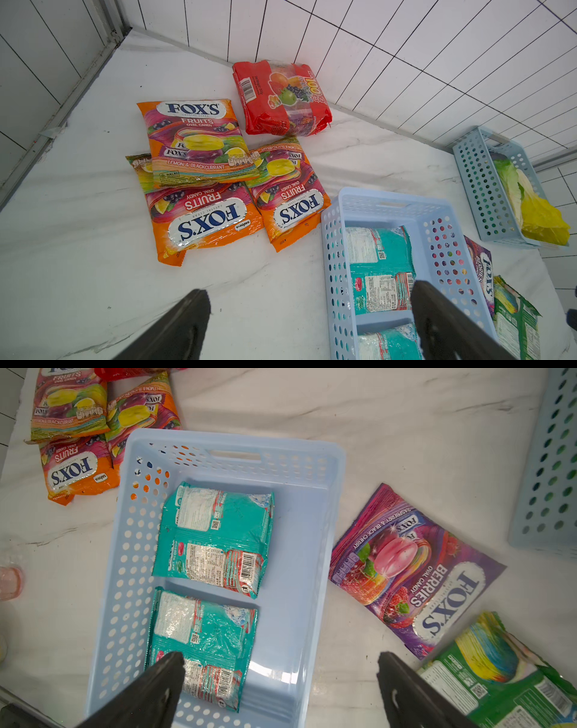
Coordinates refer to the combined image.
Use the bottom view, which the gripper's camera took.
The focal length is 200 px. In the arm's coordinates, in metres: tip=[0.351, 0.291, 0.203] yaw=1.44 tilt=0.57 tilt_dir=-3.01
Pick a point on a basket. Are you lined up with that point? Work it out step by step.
Basket: at (296, 555)
Going straight down, the gripper lands at: (303, 600)
Gap right in the picture ≈ -0.010 m
Gap up in the picture ≈ 0.057 m
Picture right, in the arm's axes = (cos(yaw), sin(yaw)) = (cos(1.44), sin(1.44)) = (0.130, 0.991)
Picture up, in the arm's axes = (-sin(yaw), cos(yaw)) = (-0.991, 0.130)
Move = gap right · picture right + gap up · picture up = -0.010 · (0.130, 0.991) + 0.057 · (-0.991, 0.130) = (-0.058, -0.002) m
Target = tip + move = (0.351, 0.291) + (-0.058, -0.002) = (0.293, 0.289) m
Length of the move = √((-0.058)² + (-0.002)²) = 0.058 m
Lined up (within 0.02 m)? 0.058 ≥ 0.02, so no
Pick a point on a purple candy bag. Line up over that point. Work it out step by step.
Purple candy bag: at (409, 573)
Going straight down, the gripper lands at: (303, 600)
Gap right in the picture ≈ 0.122 m
Gap up in the picture ≈ 0.036 m
Picture right, in the arm's axes = (cos(yaw), sin(yaw)) = (cos(1.44), sin(1.44)) = (0.130, 0.991)
Picture up, in the arm's axes = (-sin(yaw), cos(yaw)) = (-0.991, 0.130)
Move = gap right · picture right + gap up · picture up = 0.122 · (0.130, 0.991) + 0.036 · (-0.991, 0.130) = (-0.020, 0.126) m
Target = tip + move = (0.351, 0.291) + (-0.020, 0.126) = (0.331, 0.417) m
Length of the move = √((-0.020)² + 0.126²) = 0.128 m
Lined up to begin with (within 0.02 m)? 0.128 ≥ 0.02, so no
